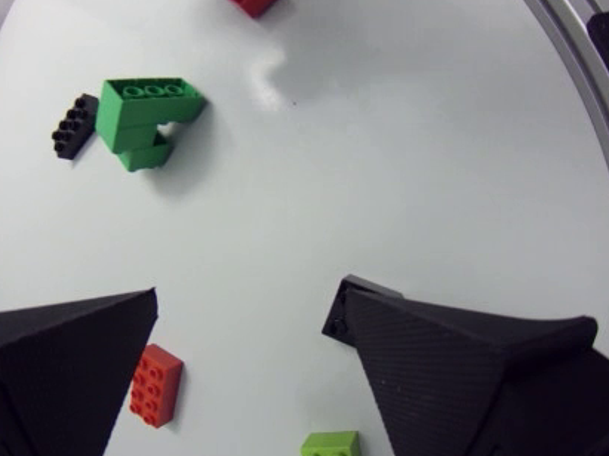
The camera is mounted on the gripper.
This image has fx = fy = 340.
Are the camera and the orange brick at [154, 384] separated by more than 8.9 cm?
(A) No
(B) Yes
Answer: B
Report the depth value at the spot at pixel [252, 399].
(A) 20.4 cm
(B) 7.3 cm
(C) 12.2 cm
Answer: A
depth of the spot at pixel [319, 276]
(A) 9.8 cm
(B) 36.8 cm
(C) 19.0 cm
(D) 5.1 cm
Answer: C
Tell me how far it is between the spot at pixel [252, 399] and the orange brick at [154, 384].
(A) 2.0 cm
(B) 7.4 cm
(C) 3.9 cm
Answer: B
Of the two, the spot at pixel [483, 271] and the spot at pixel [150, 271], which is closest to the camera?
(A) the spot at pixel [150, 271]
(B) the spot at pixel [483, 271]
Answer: B
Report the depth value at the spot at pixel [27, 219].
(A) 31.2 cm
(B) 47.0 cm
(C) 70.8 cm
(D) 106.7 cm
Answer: A
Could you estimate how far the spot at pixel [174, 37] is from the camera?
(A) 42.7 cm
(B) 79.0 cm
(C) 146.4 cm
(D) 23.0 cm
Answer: D
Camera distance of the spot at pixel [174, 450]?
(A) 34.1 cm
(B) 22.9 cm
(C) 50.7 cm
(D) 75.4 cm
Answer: B
